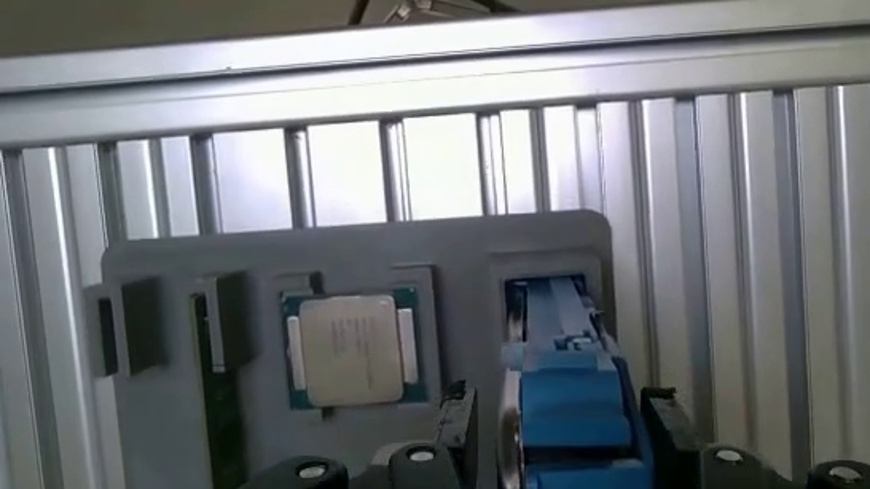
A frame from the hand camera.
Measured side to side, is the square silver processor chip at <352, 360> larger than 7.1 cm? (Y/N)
N
